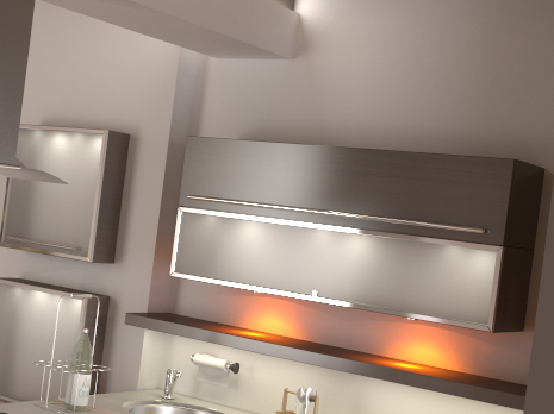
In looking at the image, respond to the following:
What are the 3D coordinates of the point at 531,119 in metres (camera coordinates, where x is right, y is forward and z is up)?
(0.93, 4.01, 0.32)

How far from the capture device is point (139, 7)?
374 centimetres

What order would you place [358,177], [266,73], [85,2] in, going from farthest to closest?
[266,73], [358,177], [85,2]

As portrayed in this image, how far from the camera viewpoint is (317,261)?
13.4ft

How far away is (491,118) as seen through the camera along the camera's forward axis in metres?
4.09

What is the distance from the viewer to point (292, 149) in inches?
164

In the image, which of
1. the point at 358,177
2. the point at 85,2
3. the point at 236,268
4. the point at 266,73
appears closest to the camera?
the point at 85,2

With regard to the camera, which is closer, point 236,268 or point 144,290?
point 236,268

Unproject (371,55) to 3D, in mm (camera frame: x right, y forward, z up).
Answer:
(378, 4371, 617)

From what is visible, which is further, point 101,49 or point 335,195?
point 101,49

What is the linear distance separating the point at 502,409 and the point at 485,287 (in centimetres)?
54

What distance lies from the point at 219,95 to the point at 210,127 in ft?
0.49

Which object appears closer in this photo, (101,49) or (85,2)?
(85,2)

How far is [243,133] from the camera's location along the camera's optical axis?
467 centimetres

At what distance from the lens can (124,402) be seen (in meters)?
4.35

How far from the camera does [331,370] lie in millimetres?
4349

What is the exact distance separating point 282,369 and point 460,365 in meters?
0.78

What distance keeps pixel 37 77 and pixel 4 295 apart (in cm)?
109

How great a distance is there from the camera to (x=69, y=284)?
493 centimetres

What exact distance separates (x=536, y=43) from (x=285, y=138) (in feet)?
3.61

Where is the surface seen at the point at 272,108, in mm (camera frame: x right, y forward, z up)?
(-23, 4597, 425)

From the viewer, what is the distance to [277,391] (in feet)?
14.7

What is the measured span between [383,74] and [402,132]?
0.84 feet
